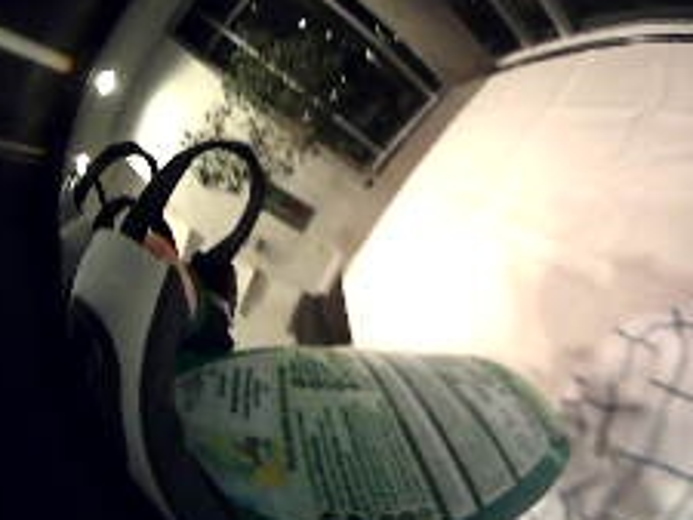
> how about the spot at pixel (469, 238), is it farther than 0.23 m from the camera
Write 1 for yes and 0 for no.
1
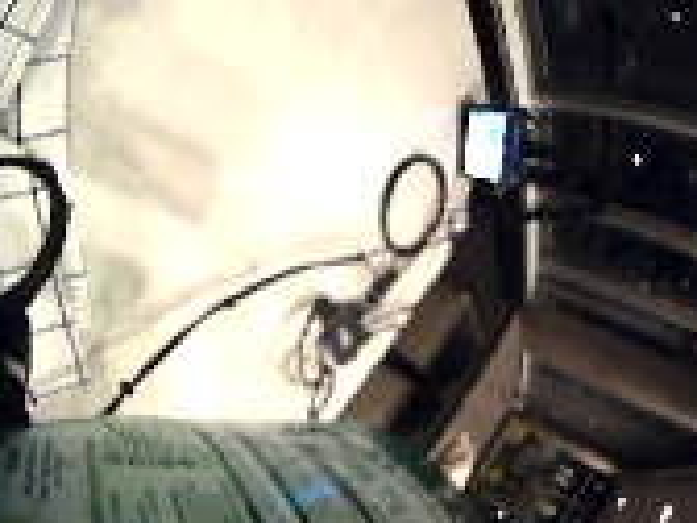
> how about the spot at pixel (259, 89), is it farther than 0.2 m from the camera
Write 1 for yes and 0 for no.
1
